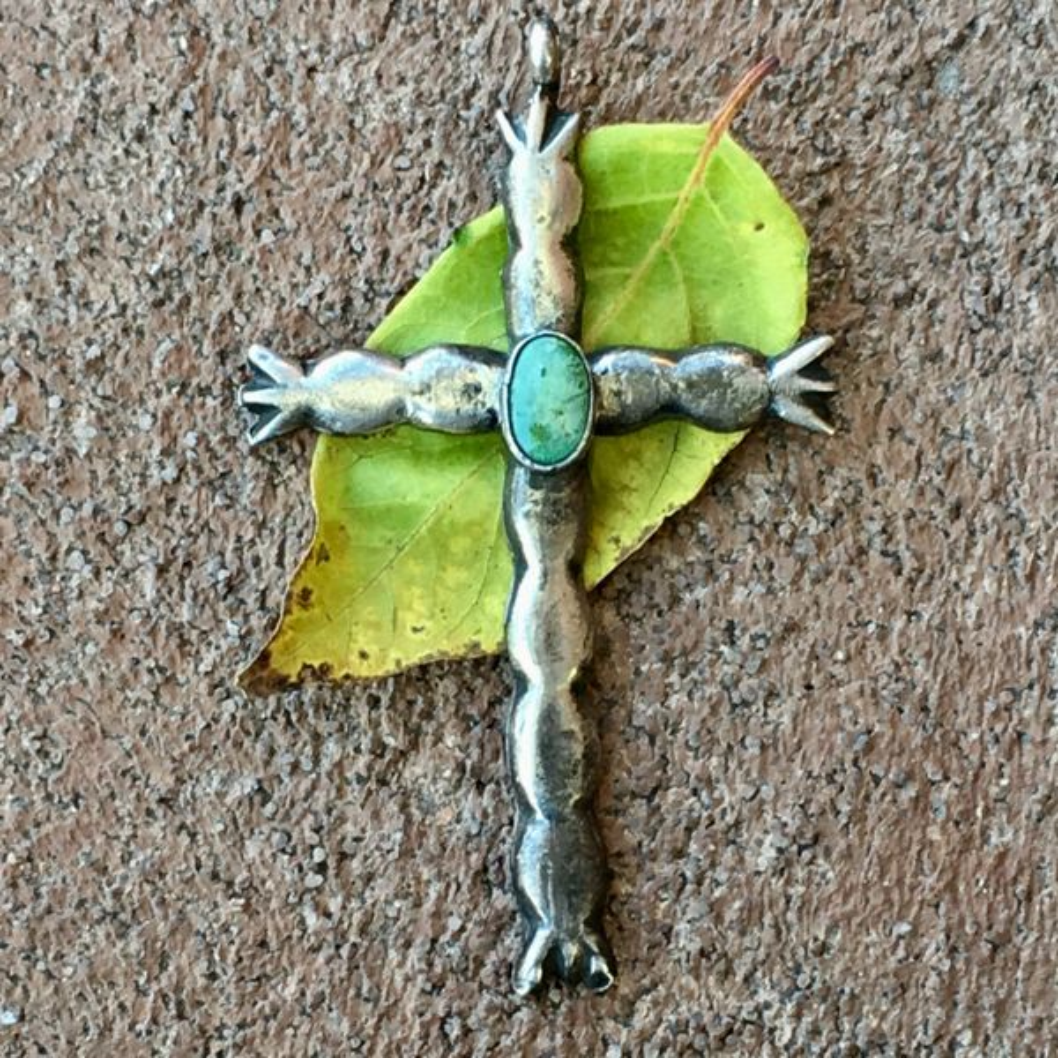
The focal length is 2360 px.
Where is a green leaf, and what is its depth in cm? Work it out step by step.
Location: (450, 491)
Edges: (270, 686), (757, 168)
Span in the image = √((757 - 270)² + (686 - 168)²) = 711 px
True span ≈ 4.9 cm
Distance from the camera = focal length · true span / span in the image = 2360 · 4.9 / 711 = 16.3 cm
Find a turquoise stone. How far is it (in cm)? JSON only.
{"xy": [549, 399], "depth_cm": 15.8}
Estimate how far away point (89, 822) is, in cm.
16.3
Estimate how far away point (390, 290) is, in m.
0.164
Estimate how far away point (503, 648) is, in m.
0.163
